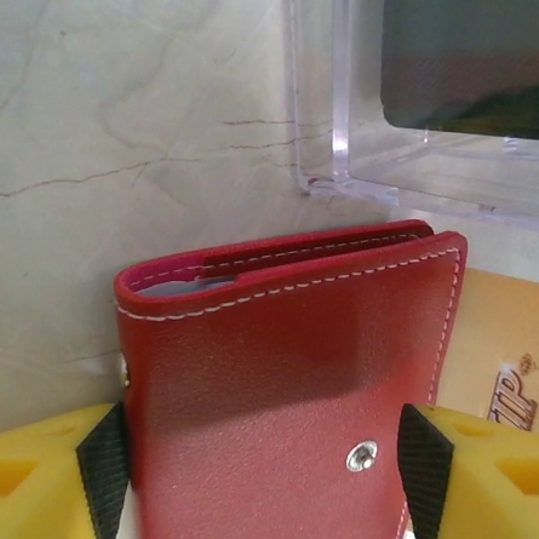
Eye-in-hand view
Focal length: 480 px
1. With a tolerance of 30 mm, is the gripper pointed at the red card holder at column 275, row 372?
yes
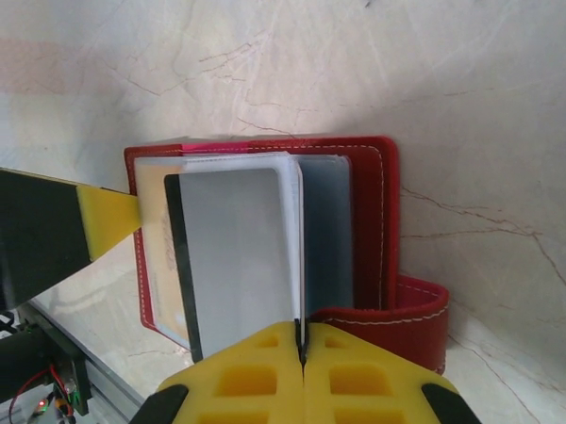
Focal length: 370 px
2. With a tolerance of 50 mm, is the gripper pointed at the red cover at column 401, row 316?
yes
